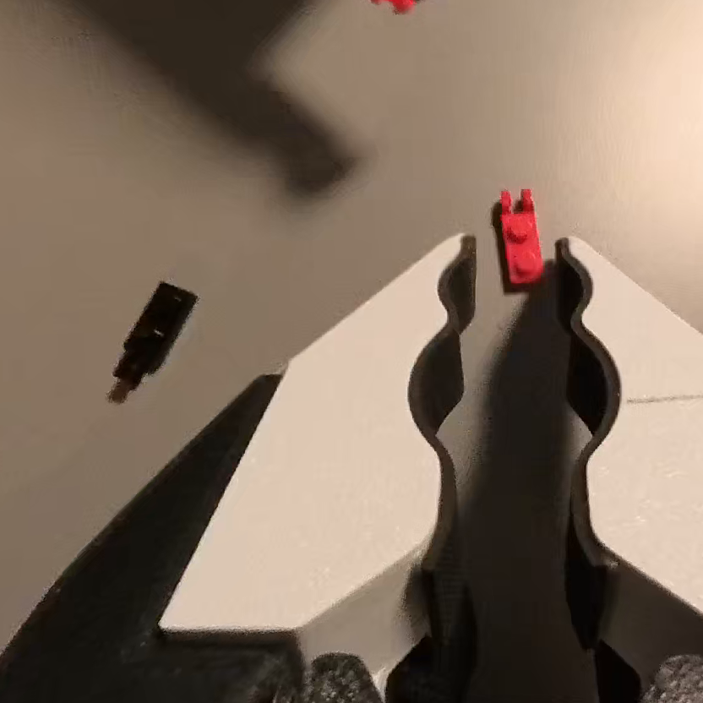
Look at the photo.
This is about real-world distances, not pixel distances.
**how far is it point [54, 271] to point [95, 618]
Round it. Reply in plain English.**
Roughly 11 cm.

**Point [95, 618] and point [54, 271]: how much farther off is the second one? Round it. Reply in plain English.**
Just about 9 cm.

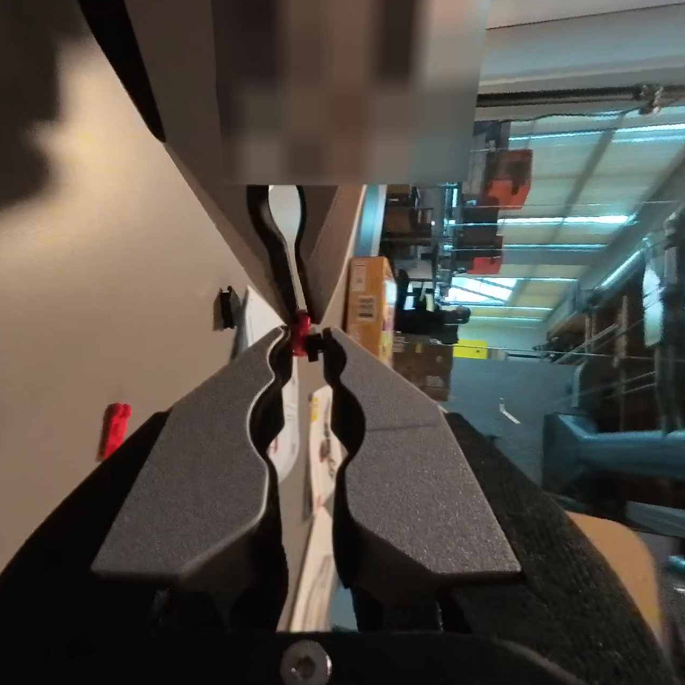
**how far is it point [361, 573] to point [380, 454]
Round it. Reply in plain English.**
Roughly 2 cm.

**Point [361, 573] and point [5, 262]: how much farther off is the second one? Round it. Reply in plain English.**
Just about 5 cm.

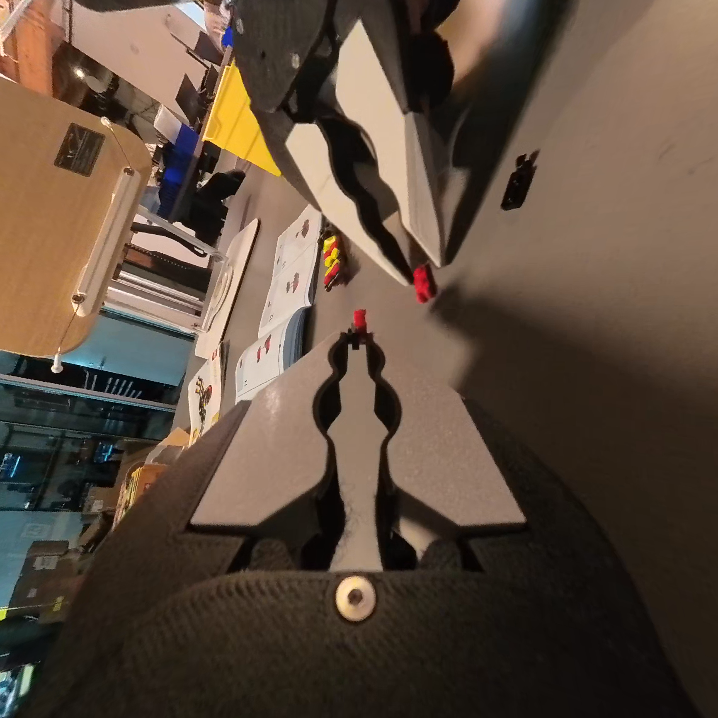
**how far is it point [255, 306] to point [269, 356]
Round it. Reply in plain English.**
Roughly 16 cm.

**Point [411, 185] and point [269, 356]: how much farther off is the second one? Round it. Reply in plain English.**
Just about 12 cm.

